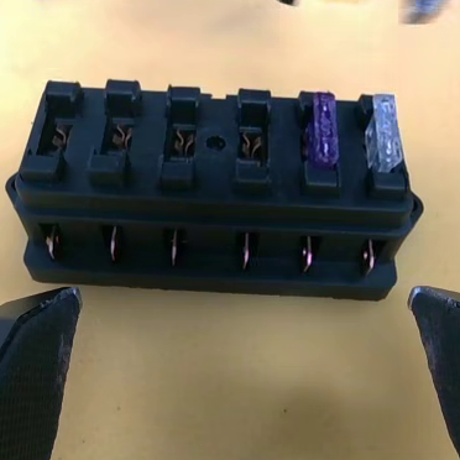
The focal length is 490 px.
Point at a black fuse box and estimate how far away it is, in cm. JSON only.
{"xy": [173, 188], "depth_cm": 10.6}
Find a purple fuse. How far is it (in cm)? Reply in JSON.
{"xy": [322, 129], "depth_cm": 10.8}
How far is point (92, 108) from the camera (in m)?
0.12
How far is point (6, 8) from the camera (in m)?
0.18
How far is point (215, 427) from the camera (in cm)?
10.5
